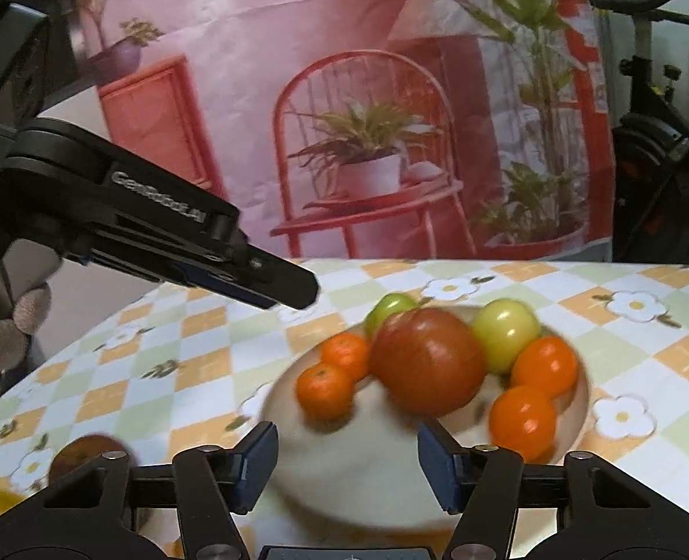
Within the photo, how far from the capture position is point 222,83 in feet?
2.668

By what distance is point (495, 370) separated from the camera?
24.9cm

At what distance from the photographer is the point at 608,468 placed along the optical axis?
0.074 meters

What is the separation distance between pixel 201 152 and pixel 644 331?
0.842 m

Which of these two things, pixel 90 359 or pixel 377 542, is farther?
pixel 90 359

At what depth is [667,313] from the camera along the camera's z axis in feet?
0.910

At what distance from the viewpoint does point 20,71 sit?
0.440 feet

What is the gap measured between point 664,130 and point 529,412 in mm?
1148

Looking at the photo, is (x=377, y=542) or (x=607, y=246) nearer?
(x=377, y=542)

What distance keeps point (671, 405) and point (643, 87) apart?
3.765 feet

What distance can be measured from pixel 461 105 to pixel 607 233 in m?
0.602

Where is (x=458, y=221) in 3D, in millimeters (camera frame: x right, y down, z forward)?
(276, -147, 1026)

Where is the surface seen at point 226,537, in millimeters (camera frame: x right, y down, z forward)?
(-19, 40, 58)

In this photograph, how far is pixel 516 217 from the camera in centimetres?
105.4

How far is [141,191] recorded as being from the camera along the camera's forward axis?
0.123 metres

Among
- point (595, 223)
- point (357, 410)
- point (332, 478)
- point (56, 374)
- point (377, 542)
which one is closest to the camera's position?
point (377, 542)

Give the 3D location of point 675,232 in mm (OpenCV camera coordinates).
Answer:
(924, -163, 952)

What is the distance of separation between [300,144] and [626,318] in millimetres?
750

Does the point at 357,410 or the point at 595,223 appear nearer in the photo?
the point at 357,410

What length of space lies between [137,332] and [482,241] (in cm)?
84.1

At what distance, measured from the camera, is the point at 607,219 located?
1.101 metres

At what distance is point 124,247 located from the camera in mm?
186

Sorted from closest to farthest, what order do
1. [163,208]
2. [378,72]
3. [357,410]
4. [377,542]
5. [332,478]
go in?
[163,208] → [377,542] → [332,478] → [357,410] → [378,72]
